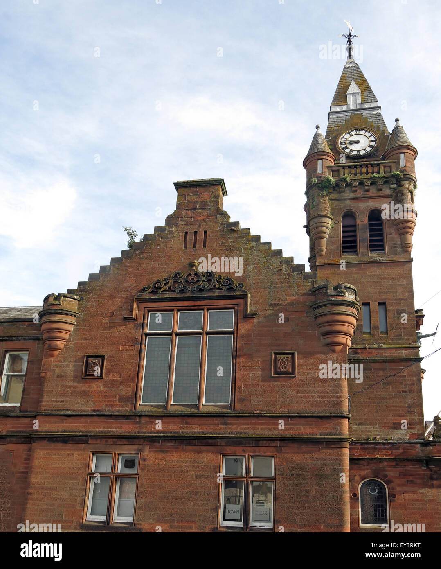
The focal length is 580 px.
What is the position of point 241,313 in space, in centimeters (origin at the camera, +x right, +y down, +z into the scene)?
(65, 92, 1811)

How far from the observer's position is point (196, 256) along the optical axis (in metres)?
19.3

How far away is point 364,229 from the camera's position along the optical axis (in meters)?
29.0

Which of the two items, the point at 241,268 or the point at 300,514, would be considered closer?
the point at 300,514

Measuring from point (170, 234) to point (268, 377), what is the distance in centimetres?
614

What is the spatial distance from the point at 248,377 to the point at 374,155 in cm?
1926

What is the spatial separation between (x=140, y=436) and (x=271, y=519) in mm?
4440

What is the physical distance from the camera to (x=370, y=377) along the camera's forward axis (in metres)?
25.2

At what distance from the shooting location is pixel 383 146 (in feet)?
105

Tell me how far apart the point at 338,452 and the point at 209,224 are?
8489 mm

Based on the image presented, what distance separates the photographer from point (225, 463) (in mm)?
16672

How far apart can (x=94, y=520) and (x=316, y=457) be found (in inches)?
265

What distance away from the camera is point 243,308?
1816cm

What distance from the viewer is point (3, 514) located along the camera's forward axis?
1789cm

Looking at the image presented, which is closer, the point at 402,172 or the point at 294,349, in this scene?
the point at 294,349

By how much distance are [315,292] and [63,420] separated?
28.6 feet

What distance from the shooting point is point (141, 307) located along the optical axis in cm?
1897

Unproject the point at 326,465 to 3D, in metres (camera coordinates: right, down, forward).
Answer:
(2.92, 4.99, 15.92)

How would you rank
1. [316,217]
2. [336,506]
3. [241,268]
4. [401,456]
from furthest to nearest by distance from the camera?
[316,217]
[401,456]
[241,268]
[336,506]

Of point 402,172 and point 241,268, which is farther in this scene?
point 402,172

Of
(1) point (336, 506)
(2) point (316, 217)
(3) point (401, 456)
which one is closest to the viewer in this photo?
(1) point (336, 506)

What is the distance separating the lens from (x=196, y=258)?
1923 centimetres

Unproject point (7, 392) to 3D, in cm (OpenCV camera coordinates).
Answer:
(-731, 371, 1984)
